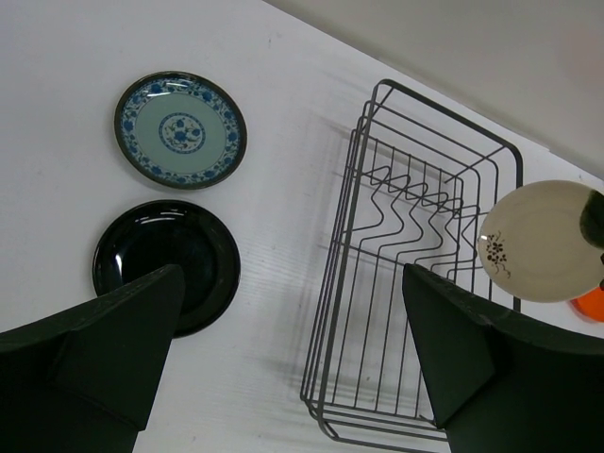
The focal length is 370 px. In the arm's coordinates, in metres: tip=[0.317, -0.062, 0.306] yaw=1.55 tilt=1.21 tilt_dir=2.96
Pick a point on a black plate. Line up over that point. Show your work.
Black plate: at (160, 233)
Going straight down, the gripper lands at: (196, 315)
Error right in the image ≈ -0.046 m
Error up in the image ≈ 0.087 m
Image right, in the arm's axes = (cos(yaw), sin(yaw)) = (cos(1.55), sin(1.55)) = (0.021, 1.000)
Image up, in the arm's axes = (-sin(yaw), cos(yaw)) = (-1.000, 0.021)
Move = error right × image right + error up × image up = -0.046 × (0.021, 1.000) + 0.087 × (-1.000, 0.021) = (-0.088, -0.044) m
Goal = tip + move = (0.317, -0.062) + (-0.088, -0.044) = (0.229, -0.106) m
Distance to move = √((-0.088)² + (-0.044)²) = 0.098 m
Lined up before the move (within 0.02 m)? 0.098 ≥ 0.02, so no
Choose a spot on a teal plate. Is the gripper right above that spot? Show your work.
Teal plate: at (181, 131)
Going straight down, the gripper lands at: (196, 315)
Error right in the image ≈ -0.035 m
Error up in the image ≈ 0.215 m
Image right, in the arm's axes = (cos(yaw), sin(yaw)) = (cos(1.55), sin(1.55)) = (0.021, 1.000)
Image up, in the arm's axes = (-sin(yaw), cos(yaw)) = (-1.000, 0.021)
Move = error right × image right + error up × image up = -0.035 × (0.021, 1.000) + 0.215 × (-1.000, 0.021) = (-0.216, -0.030) m
Goal = tip + move = (0.317, -0.062) + (-0.216, -0.030) = (0.101, -0.092) m
Distance to move = √((-0.216)² + (-0.030)²) = 0.218 m
Lined up (within 0.02 m)? 0.218 ≥ 0.02, so no
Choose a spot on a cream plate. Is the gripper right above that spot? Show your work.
Cream plate: at (535, 254)
Going straight down, the gripper lands at: (196, 315)
Error right in the image ≈ 0.378 m
Error up in the image ≈ 0.072 m
Image right, in the arm's axes = (cos(yaw), sin(yaw)) = (cos(1.55), sin(1.55)) = (0.021, 1.000)
Image up, in the arm's axes = (-sin(yaw), cos(yaw)) = (-1.000, 0.021)
Move = error right × image right + error up × image up = 0.378 × (0.021, 1.000) + 0.072 × (-1.000, 0.021) = (-0.064, 0.380) m
Goal = tip + move = (0.317, -0.062) + (-0.064, 0.380) = (0.253, 0.318) m
Distance to move = √((-0.064)² + 0.380²) = 0.385 m
Lined up (within 0.02 m)? 0.385 ≥ 0.02, so no
